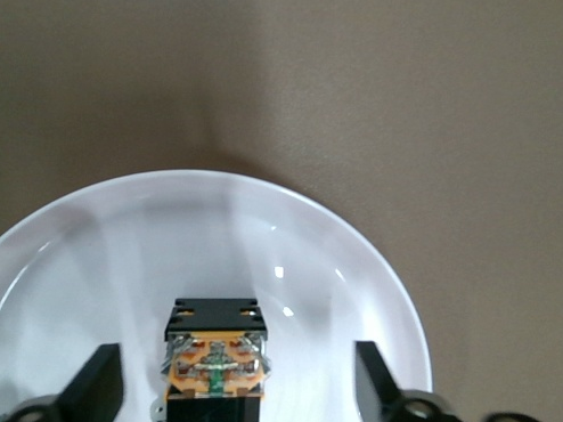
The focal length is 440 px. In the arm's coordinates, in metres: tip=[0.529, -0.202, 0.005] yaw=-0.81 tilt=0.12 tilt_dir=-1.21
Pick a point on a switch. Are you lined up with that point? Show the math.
Switch: at (213, 368)
Spot straight below the gripper: (238, 354)
Offset right in the picture ≈ -0.009 m
Offset up in the picture ≈ 0.005 m (measured parallel to the ground, though from here the point appears below the landing spot)
Picture right, in the arm's axes = (cos(yaw), sin(yaw)) = (cos(-0.81), sin(-0.81)) = (0.689, -0.724)
Picture up, in the arm's axes = (-sin(yaw), cos(yaw)) = (0.724, 0.689)
Move = offset right × picture right + offset up × picture up = -0.009 × (0.689, -0.724) + 0.005 × (0.724, 0.689) = (-0.003, 0.010) m
New position = tip + move = (0.529, -0.202) + (-0.003, 0.010) = (0.526, -0.192) m
Length of the move = √((-0.003)² + 0.010²) = 0.010 m
Lined up (within 0.02 m)? 0.010 < 0.02, so yes
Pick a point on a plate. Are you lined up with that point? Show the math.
Plate: at (71, 232)
Spot straight below the gripper: (238, 354)
Offset right in the picture ≈ -0.058 m
Offset up in the picture ≈ 0.047 m
Picture right, in the arm's axes = (cos(yaw), sin(yaw)) = (cos(-0.81), sin(-0.81)) = (0.689, -0.724)
Picture up, in the arm's axes = (-sin(yaw), cos(yaw)) = (0.724, 0.689)
Move = offset right × picture right + offset up × picture up = -0.058 × (0.689, -0.724) + 0.047 × (0.724, 0.689) = (-0.006, 0.074) m
New position = tip + move = (0.529, -0.202) + (-0.006, 0.074) = (0.523, -0.128) m
Length of the move = √((-0.006)² + 0.074²) = 0.074 m
Lined up (within 0.02 m)? 0.074 ≥ 0.02, so no
